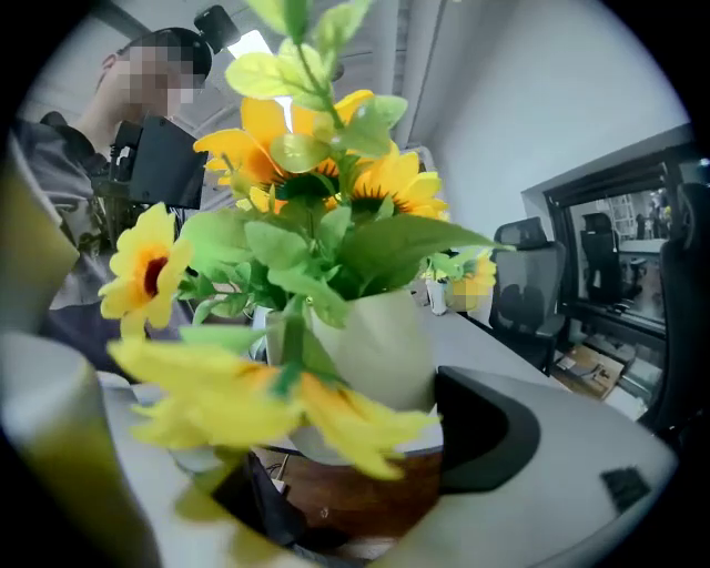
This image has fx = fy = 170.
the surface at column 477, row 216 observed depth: 1378 mm
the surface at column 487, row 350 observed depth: 405 mm
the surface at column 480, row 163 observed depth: 1073 mm
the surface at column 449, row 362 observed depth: 418 mm
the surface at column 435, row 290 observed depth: 733 mm
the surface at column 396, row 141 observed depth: 1549 mm
